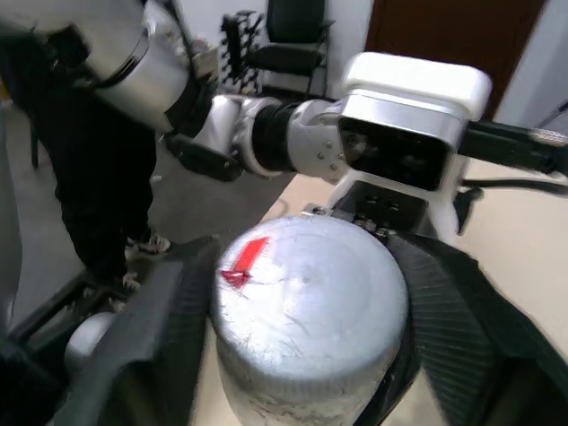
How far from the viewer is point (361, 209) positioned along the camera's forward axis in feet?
0.53

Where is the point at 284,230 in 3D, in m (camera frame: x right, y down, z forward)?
(0.000, 0.005, 0.095)

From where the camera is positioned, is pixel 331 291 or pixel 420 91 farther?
pixel 420 91

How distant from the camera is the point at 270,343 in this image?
74 millimetres

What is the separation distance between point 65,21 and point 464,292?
0.796 ft

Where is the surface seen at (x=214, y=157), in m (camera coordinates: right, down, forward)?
(-0.055, -0.044, 0.277)

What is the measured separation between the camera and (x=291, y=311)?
78mm

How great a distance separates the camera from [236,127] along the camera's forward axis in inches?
11.39

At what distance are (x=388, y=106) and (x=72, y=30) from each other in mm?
196

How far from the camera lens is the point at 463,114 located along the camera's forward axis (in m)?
0.12

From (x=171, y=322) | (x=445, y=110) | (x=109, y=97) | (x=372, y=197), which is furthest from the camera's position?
(x=109, y=97)

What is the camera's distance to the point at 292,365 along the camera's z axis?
71mm

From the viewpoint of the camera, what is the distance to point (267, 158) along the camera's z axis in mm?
287

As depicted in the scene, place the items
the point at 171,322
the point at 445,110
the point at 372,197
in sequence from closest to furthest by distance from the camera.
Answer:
the point at 171,322
the point at 445,110
the point at 372,197

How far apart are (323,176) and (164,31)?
15.8 centimetres

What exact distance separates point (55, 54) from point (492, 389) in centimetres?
27.2

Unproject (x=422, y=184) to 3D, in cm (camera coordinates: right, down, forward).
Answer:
(5.8, -1.2, 14.9)

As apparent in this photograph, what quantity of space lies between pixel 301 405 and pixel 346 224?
47 millimetres

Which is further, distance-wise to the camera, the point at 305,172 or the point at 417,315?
the point at 305,172

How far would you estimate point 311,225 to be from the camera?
9.6 centimetres

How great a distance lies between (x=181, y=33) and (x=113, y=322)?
266mm

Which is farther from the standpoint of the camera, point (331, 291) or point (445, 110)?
point (445, 110)

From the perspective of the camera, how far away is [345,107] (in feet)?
0.44
